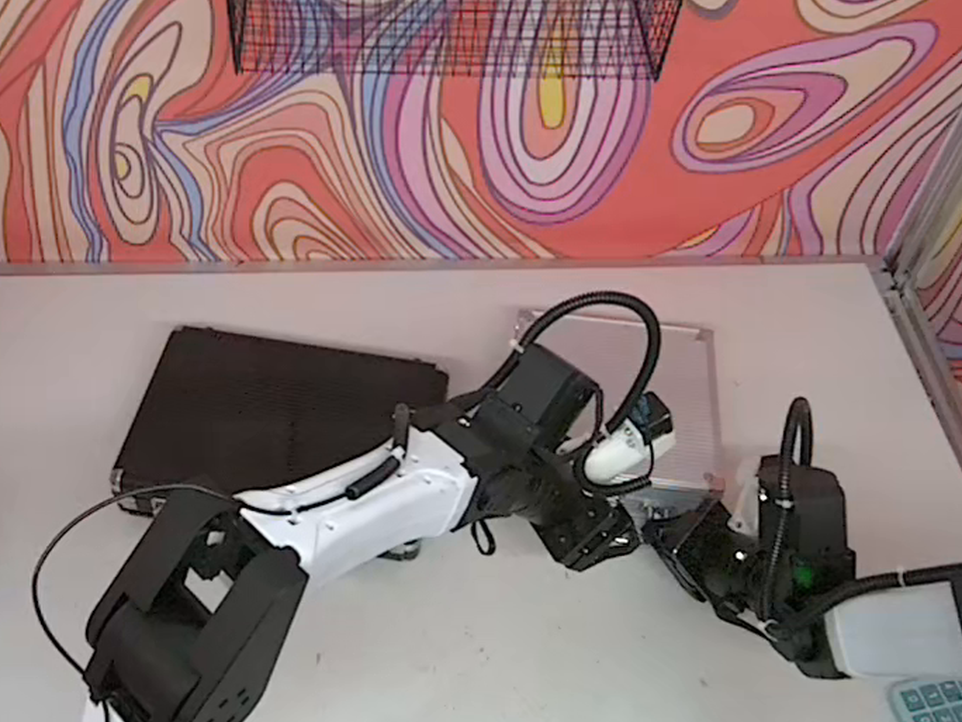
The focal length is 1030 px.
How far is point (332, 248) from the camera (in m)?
1.25
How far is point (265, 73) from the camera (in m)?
1.07
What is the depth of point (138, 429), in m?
1.00
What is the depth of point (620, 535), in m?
0.83
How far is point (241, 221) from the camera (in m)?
1.21
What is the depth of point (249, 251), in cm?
124.9
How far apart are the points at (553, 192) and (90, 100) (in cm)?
52.2
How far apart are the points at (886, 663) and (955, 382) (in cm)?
64.2
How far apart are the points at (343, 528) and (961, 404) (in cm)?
87.7
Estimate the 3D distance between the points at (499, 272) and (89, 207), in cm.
49.2
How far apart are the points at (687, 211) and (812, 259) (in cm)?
18.6
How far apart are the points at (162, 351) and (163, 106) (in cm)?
26.2
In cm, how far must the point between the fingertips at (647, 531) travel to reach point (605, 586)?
6.9
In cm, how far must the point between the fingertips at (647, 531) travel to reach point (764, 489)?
20.3
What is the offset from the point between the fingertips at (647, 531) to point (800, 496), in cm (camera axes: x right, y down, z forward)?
5.4, -6.1, -22.0
